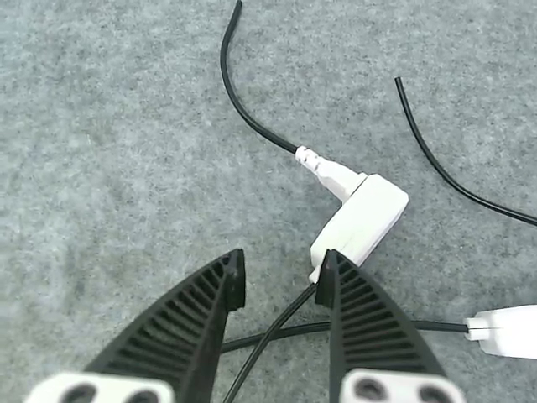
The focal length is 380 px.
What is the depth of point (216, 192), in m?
0.195
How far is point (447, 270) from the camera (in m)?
0.186
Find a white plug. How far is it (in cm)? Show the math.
Location: (504, 332)
Edges: (500, 309), (500, 355)
Apparent size = 355 - 309 = 46 px
Physical size ≈ 1.8 cm
Depth = focal length * physical size / apparent size = 380 * 1.8 / 46 = 14.9 cm
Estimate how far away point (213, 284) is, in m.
0.113
